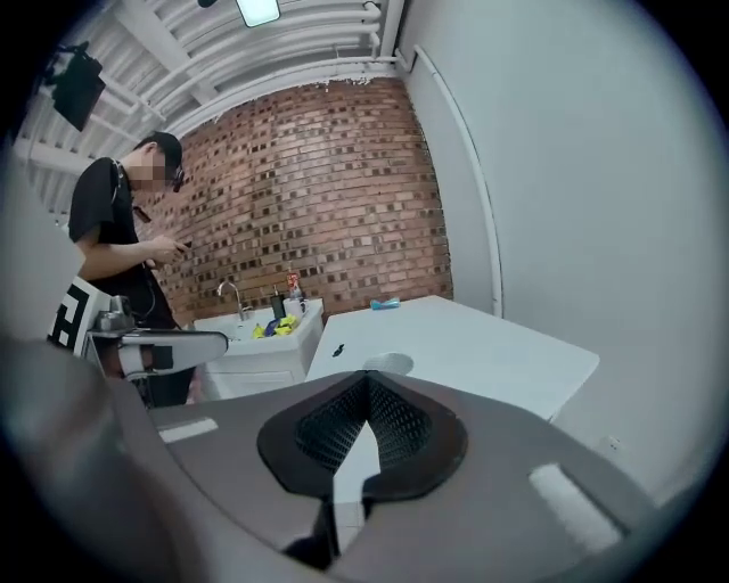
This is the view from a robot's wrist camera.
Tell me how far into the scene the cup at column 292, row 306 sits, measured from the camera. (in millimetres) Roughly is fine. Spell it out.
Eight hundred eighteen millimetres.
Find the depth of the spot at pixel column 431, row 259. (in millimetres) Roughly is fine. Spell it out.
One thousand sixteen millimetres.
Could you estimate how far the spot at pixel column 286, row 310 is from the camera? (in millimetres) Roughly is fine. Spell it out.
Eight hundred eighteen millimetres.
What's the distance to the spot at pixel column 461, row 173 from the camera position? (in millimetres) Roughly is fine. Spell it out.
Seven hundred twelve millimetres.
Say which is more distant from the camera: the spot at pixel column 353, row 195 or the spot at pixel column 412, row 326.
The spot at pixel column 353, row 195.
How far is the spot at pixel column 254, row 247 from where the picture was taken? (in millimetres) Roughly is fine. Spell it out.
Nine hundred thirty millimetres.
